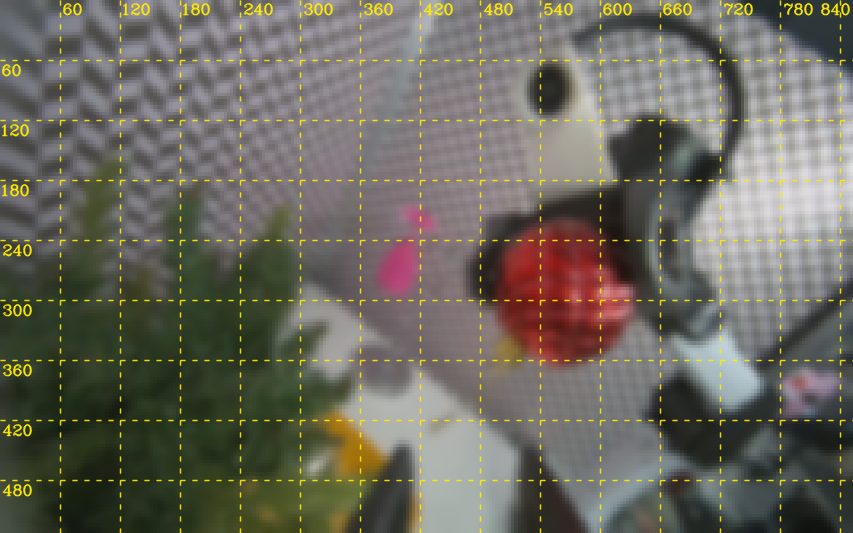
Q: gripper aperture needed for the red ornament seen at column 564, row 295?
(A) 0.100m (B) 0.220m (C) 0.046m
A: C
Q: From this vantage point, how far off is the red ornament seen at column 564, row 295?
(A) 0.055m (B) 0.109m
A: B
